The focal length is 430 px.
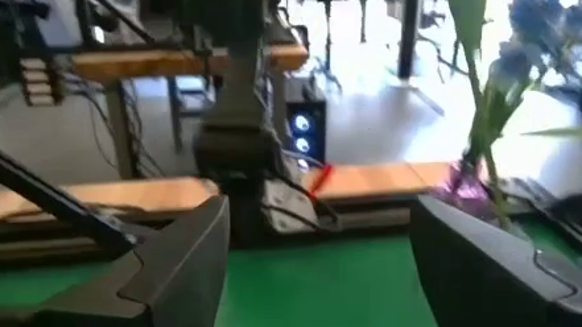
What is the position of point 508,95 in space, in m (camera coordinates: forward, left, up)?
(0.335, -0.172, 0.054)

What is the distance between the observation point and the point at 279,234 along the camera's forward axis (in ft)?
1.62

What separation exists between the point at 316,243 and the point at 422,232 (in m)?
0.41

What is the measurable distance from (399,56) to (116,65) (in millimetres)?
2913

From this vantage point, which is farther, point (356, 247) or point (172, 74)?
point (172, 74)

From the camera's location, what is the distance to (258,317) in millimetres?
403

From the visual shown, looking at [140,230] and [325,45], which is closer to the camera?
[140,230]

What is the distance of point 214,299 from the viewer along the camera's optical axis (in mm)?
91

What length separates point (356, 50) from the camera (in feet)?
14.50

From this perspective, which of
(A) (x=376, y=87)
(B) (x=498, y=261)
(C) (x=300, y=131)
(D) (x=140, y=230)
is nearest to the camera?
(B) (x=498, y=261)

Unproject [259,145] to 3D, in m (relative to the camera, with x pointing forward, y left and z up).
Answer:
(0.438, 0.032, 0.019)

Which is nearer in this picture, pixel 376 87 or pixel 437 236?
pixel 437 236

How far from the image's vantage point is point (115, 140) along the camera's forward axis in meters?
1.52

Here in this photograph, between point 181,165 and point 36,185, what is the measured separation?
199.0 cm

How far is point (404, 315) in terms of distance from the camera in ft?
1.32

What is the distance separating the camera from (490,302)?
0.247 feet

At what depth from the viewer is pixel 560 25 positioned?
0.31 metres

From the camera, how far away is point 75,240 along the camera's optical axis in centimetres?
48.2

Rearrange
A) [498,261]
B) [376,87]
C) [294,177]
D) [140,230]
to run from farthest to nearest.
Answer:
[376,87], [294,177], [140,230], [498,261]

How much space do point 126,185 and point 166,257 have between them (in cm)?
60.0

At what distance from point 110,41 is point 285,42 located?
0.63 m

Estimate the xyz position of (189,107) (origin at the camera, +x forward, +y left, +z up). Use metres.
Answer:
(2.831, 0.672, 0.374)

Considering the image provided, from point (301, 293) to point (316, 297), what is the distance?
0.01 m
